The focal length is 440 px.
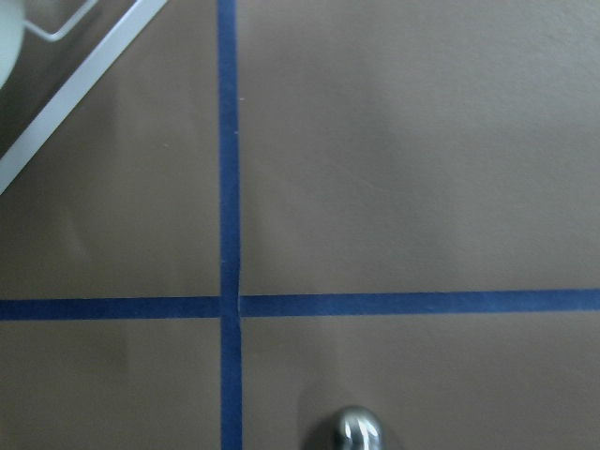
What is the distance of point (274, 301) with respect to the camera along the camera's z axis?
203 millimetres

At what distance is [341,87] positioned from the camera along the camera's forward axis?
21.3cm

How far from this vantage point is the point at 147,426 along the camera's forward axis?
0.653 feet

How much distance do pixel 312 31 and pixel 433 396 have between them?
18.2cm

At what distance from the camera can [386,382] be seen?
19.7 centimetres

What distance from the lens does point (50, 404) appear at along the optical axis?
0.663 feet

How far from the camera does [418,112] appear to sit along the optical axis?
20.9cm

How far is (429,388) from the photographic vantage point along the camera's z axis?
0.641ft

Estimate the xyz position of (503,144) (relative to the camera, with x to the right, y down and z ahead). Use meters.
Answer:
(0.096, -0.039, 0.206)

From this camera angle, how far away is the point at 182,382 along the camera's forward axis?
7.90 inches

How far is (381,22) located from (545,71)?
82mm

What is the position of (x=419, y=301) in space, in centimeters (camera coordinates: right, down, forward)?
(5.5, 3.4, 20.0)

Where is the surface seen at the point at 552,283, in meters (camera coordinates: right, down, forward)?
(0.115, 0.026, 0.198)

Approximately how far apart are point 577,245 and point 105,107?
23.5 centimetres

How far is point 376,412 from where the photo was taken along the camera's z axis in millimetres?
195

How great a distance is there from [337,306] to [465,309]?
5.8 centimetres

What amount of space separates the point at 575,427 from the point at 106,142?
254 millimetres

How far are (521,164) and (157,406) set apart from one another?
203mm
